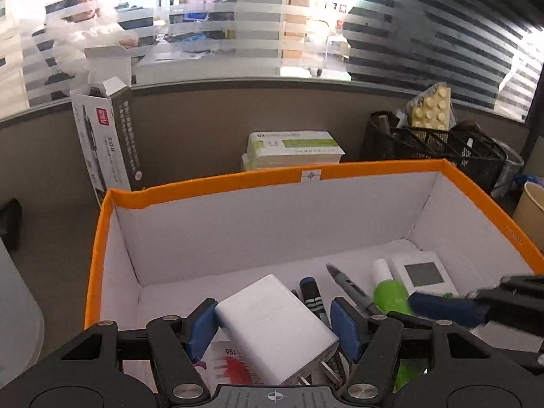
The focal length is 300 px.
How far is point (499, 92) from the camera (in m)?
0.350
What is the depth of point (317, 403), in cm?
5.7
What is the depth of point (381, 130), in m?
0.289
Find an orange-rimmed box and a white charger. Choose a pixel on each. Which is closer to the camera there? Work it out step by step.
Orange-rimmed box: pixel (376, 168), depth ~ 22.5 cm
White charger: pixel (276, 329), depth ~ 13.1 cm
Comparison: 13.1 < 22.5
Answer: white charger
